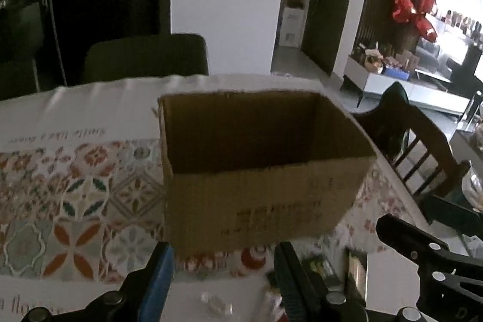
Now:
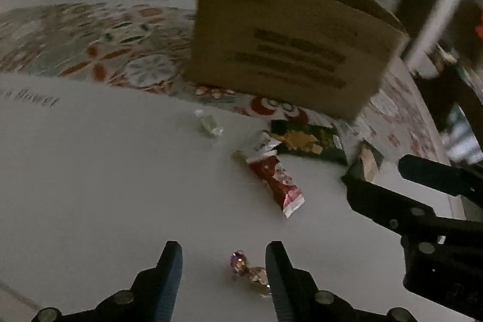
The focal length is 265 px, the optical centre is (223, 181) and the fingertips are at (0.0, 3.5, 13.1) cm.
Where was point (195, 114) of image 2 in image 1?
[201, 299]
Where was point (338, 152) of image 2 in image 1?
[331, 278]
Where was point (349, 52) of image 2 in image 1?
[326, 195]
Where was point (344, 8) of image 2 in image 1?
[318, 169]
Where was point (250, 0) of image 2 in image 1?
[224, 196]
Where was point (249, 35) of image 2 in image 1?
[231, 216]
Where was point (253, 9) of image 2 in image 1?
[229, 201]
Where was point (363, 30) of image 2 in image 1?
[337, 175]
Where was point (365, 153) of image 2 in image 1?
[352, 263]
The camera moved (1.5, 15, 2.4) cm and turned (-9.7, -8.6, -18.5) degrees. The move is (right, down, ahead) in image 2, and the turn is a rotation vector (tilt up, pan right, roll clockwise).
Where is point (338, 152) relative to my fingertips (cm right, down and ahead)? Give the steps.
In image 1: (331, 278)
Lens distortion: too large to triangulate
Depth by eye ≈ 27.6 cm
Right of the camera ≈ 12.8 cm
Down from the camera ≈ -3.3 cm
From the fingertips = (right, down, depth) - fingertips = (12.8, -3.3, 27.6) - (0.0, 3.5, 13.1) = (12.8, -6.8, 14.5) cm
Would the fingertips close on that exact spot? no
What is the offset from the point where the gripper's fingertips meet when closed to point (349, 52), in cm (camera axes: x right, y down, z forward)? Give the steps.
In image 1: (326, 195)
Lens distortion: too large to triangulate
Depth by eye ≈ 23.7 cm
Right of the camera ≈ 13.6 cm
Down from the camera ≈ -13.9 cm
From the fingertips = (right, down, depth) - fingertips = (13.6, -13.9, 23.7) - (0.0, 3.5, 13.1) = (13.6, -17.4, 10.6) cm
Would the fingertips close on that exact spot? no
